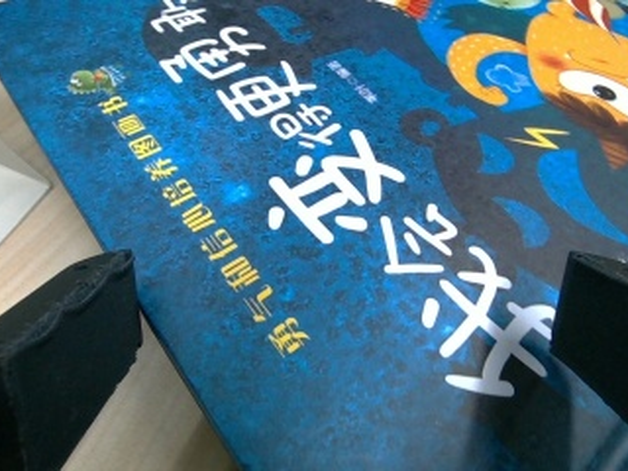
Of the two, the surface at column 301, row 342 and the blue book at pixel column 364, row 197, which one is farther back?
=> It would be the blue book at pixel column 364, row 197.
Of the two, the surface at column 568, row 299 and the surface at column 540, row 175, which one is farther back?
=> It would be the surface at column 540, row 175.
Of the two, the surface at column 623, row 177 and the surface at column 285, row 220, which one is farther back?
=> It would be the surface at column 623, row 177.
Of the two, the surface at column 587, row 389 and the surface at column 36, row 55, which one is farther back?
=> It would be the surface at column 36, row 55.
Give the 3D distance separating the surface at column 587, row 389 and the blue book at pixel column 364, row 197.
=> approx 68 mm
